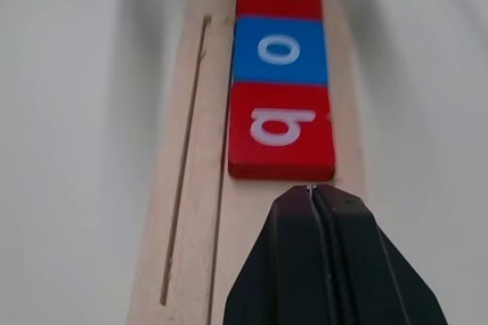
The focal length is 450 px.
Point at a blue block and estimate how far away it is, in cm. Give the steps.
Location: (276, 49)
Edge pixels: (233, 48), (326, 53)
Apparent size = √((326 − 233)² + (53 − 48)²) = 93 px
True size ≈ 3.1 cm
Distance = focal length × true size ÷ apparent size = 450 × 3.1 ÷ 93 = 15.0 cm
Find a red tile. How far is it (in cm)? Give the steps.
Location: (281, 132)
Edge pixels: (229, 129), (332, 134)
Apparent size = √((332 − 229)² + (134 − 129)²) = 103 px
True size ≈ 3.0 cm
Distance = focal length × true size ÷ apparent size = 450 × 3.0 ÷ 103 = 13.1 cm
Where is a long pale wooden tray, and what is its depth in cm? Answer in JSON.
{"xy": [208, 214], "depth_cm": 12.8}
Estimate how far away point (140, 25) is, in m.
0.181
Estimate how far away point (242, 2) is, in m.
0.160
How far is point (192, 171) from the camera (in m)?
0.135
